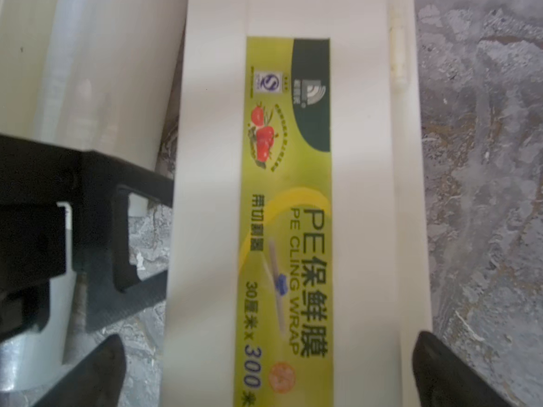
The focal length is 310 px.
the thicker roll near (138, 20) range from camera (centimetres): 20.6
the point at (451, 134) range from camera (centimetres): 18.2
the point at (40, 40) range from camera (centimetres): 24.1
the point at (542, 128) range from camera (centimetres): 16.7
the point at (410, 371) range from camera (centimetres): 11.0
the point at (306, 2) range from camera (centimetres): 11.3
